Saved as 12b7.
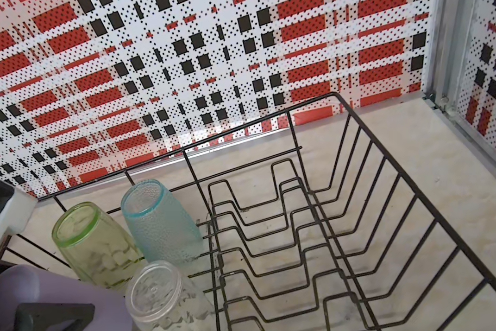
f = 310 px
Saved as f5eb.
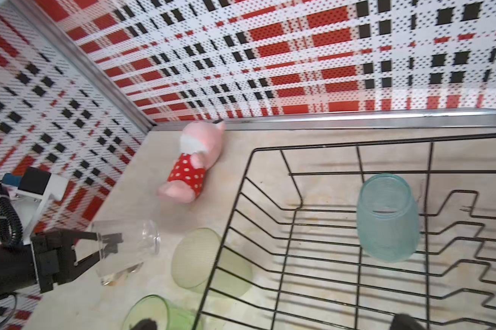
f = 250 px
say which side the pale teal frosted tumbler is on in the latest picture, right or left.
Right.
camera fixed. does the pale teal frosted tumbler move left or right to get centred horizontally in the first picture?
Right.
